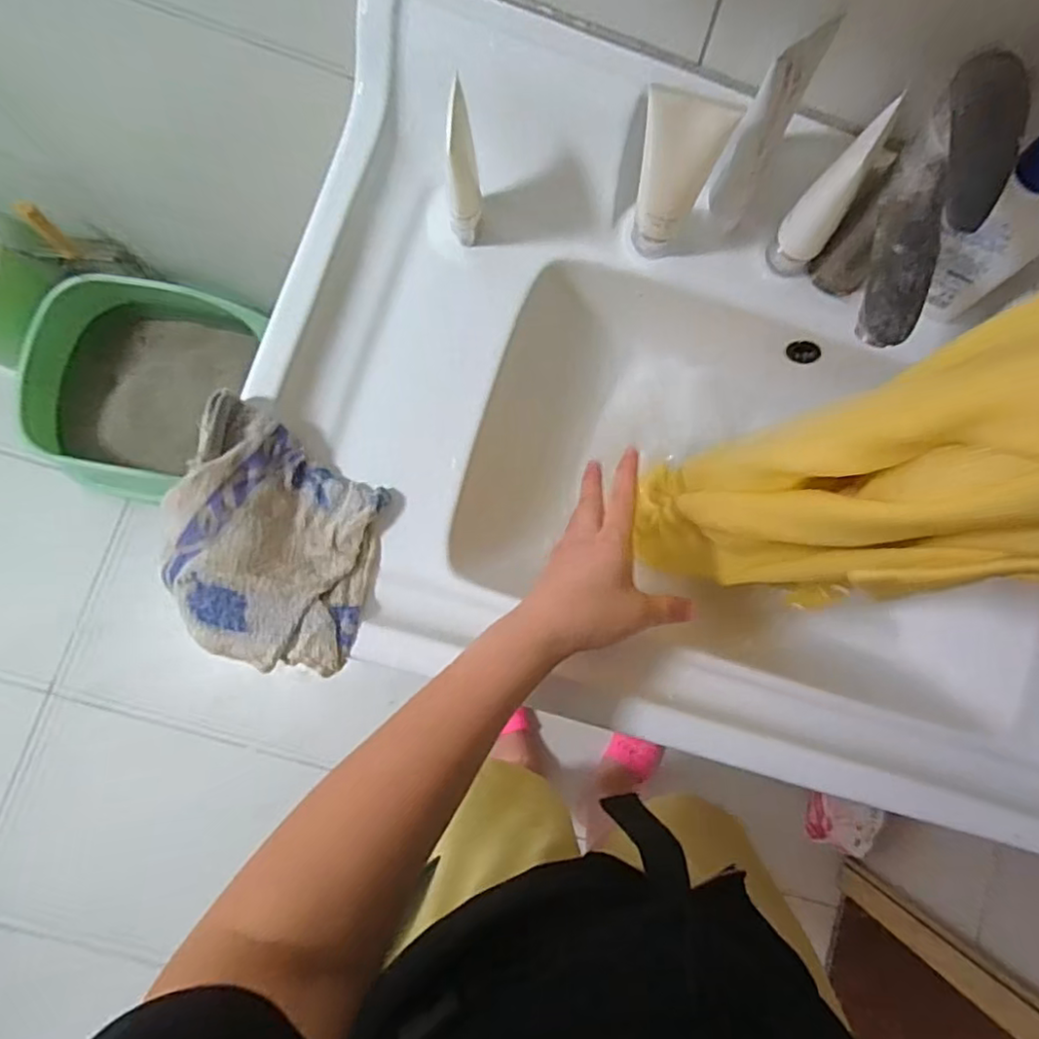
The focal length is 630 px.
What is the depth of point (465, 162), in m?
0.433
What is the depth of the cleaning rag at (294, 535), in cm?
44.2
